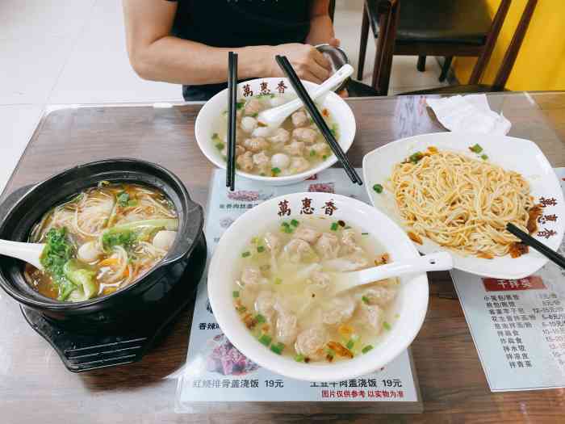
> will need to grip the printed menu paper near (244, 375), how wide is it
9.7 in
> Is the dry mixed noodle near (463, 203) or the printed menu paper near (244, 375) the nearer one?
the printed menu paper
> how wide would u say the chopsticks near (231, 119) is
0.3 in
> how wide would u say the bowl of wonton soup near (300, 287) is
8.8 in
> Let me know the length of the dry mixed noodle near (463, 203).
7.5 in
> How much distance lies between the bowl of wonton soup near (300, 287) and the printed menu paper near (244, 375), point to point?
4.1 in
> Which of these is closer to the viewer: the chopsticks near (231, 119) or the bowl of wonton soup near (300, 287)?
the bowl of wonton soup
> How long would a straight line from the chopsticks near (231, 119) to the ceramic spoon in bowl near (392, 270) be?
11.0 in
